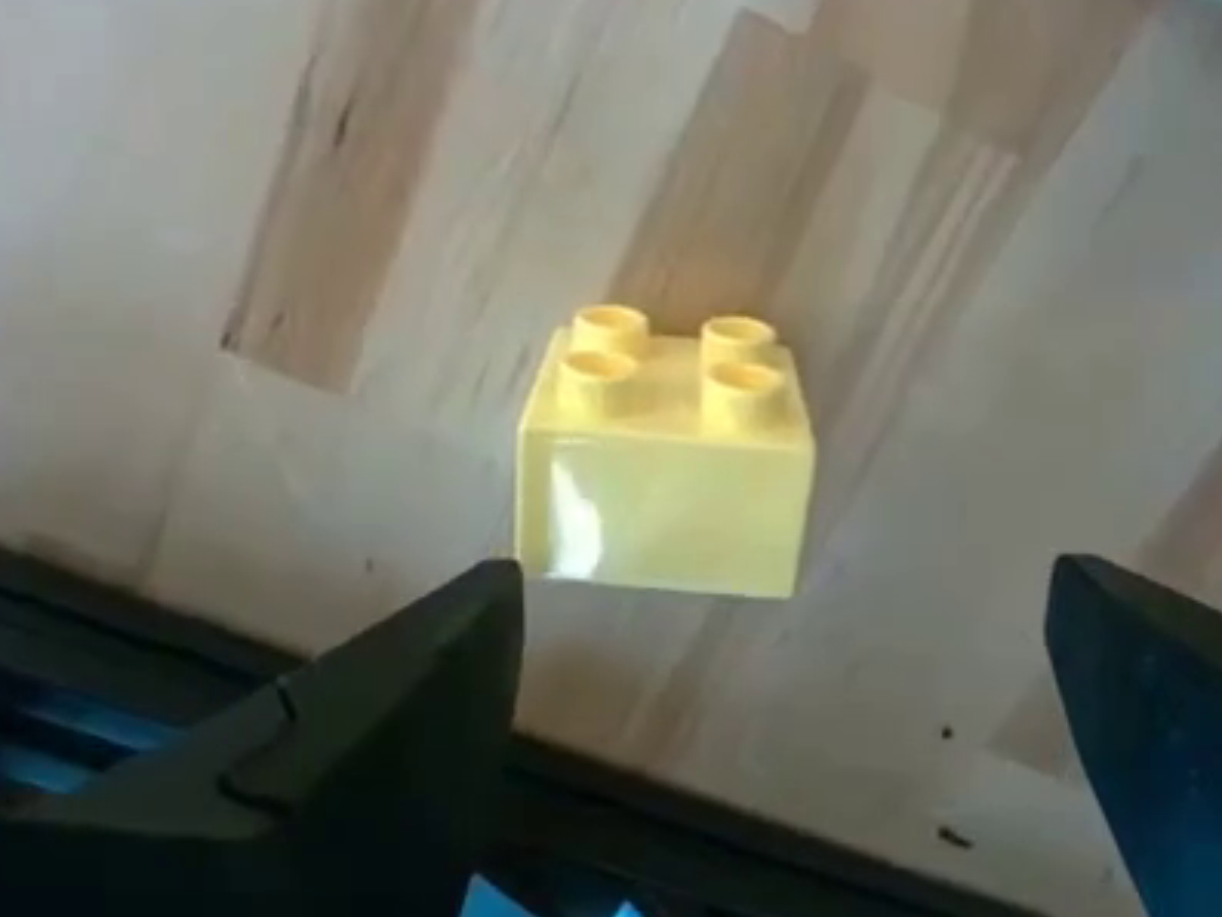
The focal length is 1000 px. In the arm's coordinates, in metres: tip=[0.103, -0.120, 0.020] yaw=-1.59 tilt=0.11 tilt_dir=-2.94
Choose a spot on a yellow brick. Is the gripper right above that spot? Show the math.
Yellow brick: pixel (669, 460)
Going straight down, the gripper lands at: (794, 585)
Error right in the image ≈ -0.013 m
Error up in the image ≈ 0.016 m
Image right, in the arm's axes = (cos(yaw), sin(yaw)) = (cos(-1.59), sin(-1.59)) = (-0.019, -1.000)
Image up, in the arm's axes = (-sin(yaw), cos(yaw)) = (1.000, -0.019)
Move = error right × image right + error up × image up = -0.013 × (-0.019, -1.000) + 0.016 × (1.000, -0.019) = (0.016, 0.013) m
Goal = tip + move = (0.103, -0.120) + (0.016, 0.013) = (0.119, -0.107) m
Length of the move = √(0.016² + 0.013²) = 0.021 m
Lined up (within 0.02 m)? 0.021 ≥ 0.02, so no
